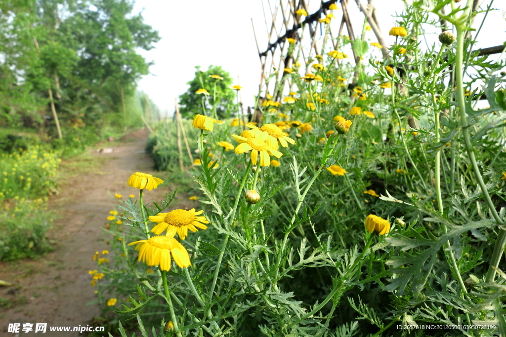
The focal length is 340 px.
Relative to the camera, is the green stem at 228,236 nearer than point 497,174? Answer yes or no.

yes

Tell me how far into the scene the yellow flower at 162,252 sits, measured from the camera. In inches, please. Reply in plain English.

It's about 10.4 inches away.

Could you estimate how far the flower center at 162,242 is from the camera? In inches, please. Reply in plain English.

Roughly 10.6 inches.

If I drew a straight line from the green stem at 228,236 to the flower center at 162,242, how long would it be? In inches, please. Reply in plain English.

2.2 inches or so.

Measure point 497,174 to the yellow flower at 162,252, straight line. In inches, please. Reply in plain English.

That's roughly 15.1 inches.

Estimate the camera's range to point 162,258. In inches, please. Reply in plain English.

Estimated at 10.4 inches.

